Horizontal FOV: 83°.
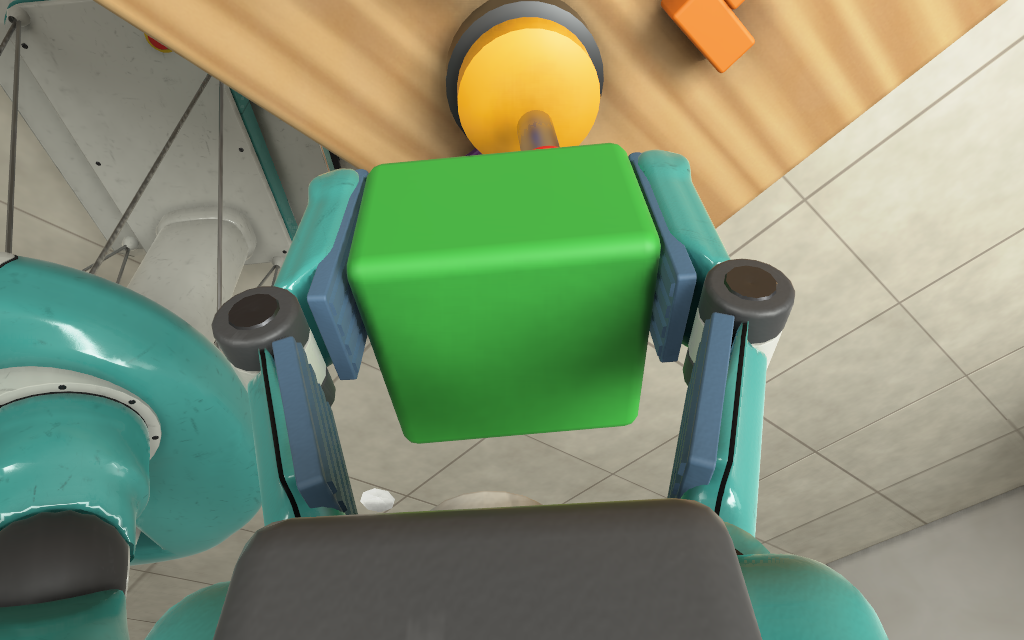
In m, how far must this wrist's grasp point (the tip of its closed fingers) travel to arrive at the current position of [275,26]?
0.364

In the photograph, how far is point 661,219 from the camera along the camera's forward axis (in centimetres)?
11.5

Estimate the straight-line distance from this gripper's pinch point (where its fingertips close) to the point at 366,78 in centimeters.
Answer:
35.5

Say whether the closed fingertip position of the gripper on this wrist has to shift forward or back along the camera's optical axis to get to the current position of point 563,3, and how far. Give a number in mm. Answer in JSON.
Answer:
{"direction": "forward", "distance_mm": 270}

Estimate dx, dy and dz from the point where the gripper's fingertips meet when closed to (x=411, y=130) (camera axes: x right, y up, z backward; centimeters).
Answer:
(-7.8, 13.1, -33.1)

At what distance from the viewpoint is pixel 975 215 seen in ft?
5.222

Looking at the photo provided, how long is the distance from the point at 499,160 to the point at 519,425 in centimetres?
6.3

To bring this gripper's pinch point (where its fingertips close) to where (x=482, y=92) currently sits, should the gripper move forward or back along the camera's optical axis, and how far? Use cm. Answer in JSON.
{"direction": "forward", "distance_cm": 25.6}

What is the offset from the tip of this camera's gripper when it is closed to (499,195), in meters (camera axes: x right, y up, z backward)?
(0.000, 0.005, 0.016)

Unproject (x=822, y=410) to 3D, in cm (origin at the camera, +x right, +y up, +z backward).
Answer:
(117.3, -34.2, -219.8)

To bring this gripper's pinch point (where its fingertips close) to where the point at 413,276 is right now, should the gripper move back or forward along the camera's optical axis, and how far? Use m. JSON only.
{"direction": "back", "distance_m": 0.027}

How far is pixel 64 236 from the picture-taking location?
139.8cm

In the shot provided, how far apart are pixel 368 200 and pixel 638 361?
0.068 metres

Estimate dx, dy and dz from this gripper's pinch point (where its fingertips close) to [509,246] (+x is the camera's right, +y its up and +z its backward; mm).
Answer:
(2, -7, 27)

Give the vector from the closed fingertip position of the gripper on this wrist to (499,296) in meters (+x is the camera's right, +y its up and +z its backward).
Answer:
(0.000, -0.016, 0.023)

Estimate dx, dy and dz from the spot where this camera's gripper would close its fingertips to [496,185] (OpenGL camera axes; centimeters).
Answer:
(-0.1, 0.8, 1.3)

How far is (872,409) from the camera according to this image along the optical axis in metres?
2.222

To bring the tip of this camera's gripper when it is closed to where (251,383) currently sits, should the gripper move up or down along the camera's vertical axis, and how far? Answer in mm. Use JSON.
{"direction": "down", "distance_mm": 31}

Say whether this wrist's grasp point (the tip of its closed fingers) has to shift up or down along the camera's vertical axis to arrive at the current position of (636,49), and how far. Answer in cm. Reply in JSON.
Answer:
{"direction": "up", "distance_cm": 18.2}

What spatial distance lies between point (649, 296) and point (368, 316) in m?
0.056
